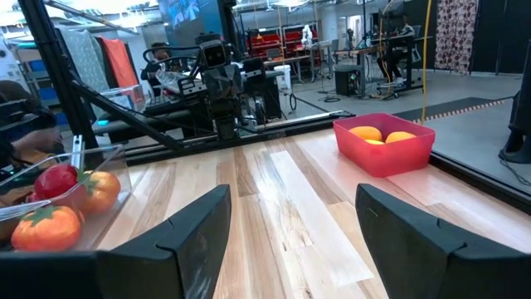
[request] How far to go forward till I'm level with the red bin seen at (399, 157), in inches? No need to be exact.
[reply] 13 inches
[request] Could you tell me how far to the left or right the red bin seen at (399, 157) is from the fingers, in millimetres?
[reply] 214 millimetres right
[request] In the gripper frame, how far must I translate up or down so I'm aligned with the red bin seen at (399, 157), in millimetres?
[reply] 115 millimetres down
